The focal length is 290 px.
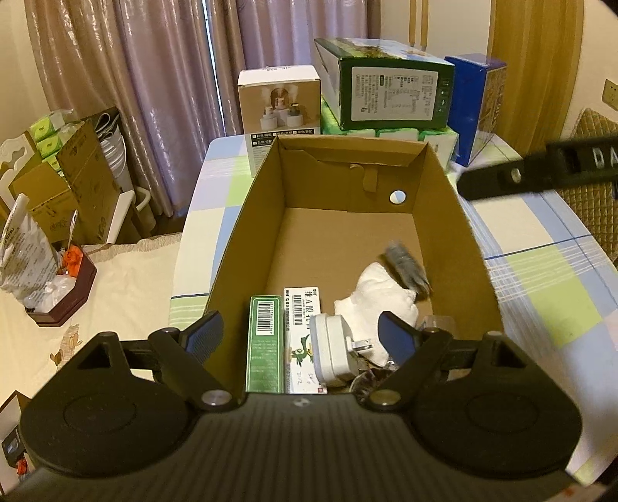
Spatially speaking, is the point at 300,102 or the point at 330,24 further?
the point at 330,24

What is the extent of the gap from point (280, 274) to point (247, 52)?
1.256 metres

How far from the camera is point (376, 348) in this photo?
266 millimetres

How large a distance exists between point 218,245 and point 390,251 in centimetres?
24.4

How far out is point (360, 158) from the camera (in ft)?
1.232

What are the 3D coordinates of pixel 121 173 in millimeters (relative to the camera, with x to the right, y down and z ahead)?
(-911, -359, 1218)

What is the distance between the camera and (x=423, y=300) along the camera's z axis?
0.326 m

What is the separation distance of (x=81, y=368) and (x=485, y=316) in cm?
24.4

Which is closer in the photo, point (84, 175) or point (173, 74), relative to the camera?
point (84, 175)

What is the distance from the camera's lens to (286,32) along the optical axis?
108.5 cm

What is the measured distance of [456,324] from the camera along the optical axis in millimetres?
241

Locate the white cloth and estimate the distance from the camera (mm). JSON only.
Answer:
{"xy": [381, 297], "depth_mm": 286}

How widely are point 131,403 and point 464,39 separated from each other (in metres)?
1.001

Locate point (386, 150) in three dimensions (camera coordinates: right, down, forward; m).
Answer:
(0.114, -0.126, 0.361)

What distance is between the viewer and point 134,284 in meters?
0.708

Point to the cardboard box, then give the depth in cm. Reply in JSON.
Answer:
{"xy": [247, 216], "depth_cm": 27.7}

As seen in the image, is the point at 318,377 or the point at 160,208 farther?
the point at 160,208

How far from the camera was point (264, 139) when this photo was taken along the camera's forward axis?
47.2 centimetres

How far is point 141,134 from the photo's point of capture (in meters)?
1.263

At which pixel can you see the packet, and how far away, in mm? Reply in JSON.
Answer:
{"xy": [406, 267], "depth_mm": 314}
